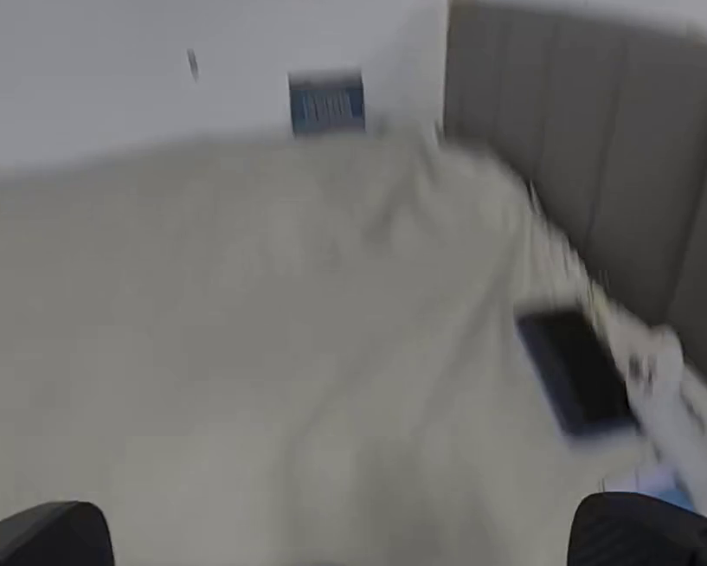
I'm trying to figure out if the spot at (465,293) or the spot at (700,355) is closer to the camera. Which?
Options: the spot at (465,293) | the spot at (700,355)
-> the spot at (700,355)
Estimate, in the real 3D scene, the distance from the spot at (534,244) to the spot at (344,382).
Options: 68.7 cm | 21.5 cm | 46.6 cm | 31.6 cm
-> 31.6 cm
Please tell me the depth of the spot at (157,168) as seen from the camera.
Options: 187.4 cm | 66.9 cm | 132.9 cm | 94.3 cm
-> 94.3 cm
